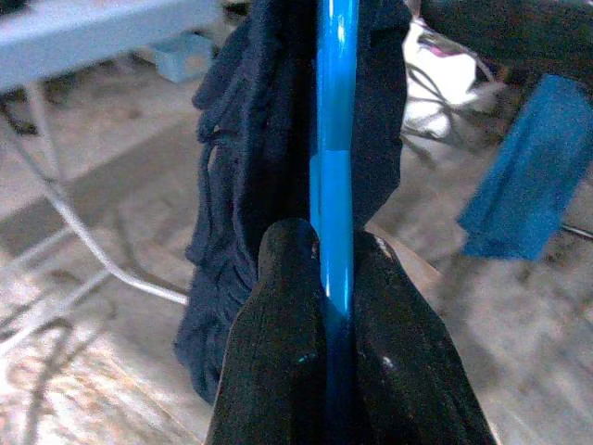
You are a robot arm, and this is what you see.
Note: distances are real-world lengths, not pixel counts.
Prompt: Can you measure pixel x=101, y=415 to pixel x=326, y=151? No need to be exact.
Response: Roughly 94 centimetres

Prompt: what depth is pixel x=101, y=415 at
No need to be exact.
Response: Roughly 80 centimetres

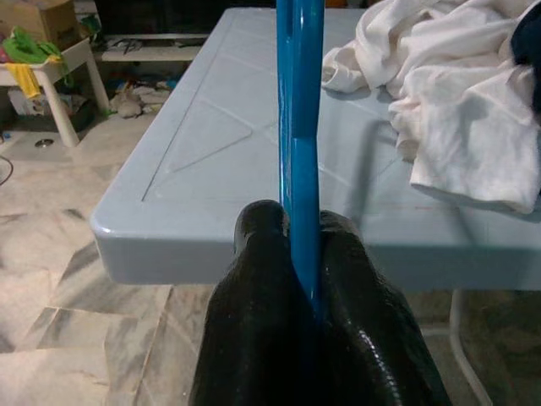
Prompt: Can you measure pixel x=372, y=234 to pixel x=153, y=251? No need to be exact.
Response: Roughly 13 centimetres

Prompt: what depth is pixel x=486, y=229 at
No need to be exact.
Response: Roughly 20 centimetres

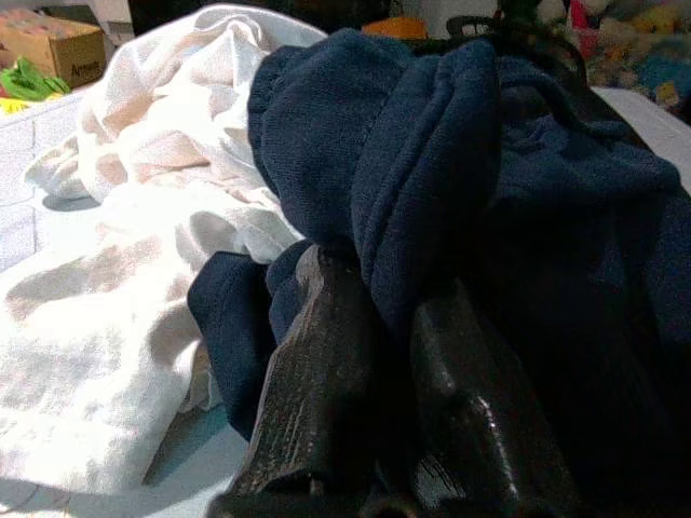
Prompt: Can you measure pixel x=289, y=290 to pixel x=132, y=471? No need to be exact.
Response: Roughly 8 centimetres

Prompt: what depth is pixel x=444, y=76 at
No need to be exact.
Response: Roughly 7 centimetres

